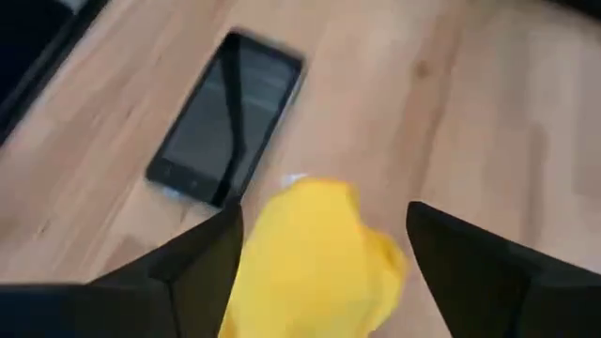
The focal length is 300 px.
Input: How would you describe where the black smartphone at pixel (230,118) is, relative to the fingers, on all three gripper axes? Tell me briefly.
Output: About 6.7cm left, 0.8cm up and 14.8cm forward.
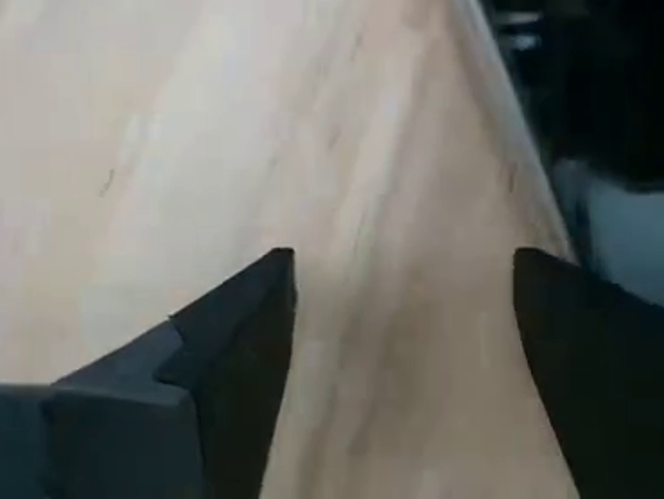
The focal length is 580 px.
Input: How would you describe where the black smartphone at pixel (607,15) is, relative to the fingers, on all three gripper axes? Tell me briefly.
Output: About 4.5cm right, 4.7cm up and 3.0cm forward.
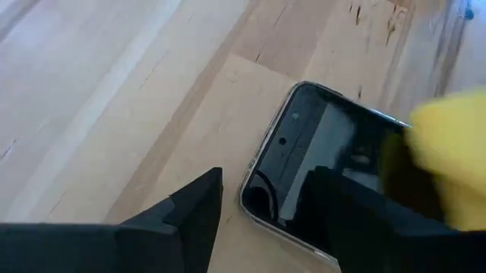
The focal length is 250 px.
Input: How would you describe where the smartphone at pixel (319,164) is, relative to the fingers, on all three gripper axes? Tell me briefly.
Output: About 2.2cm right, 0.9cm up and 0.1cm forward.
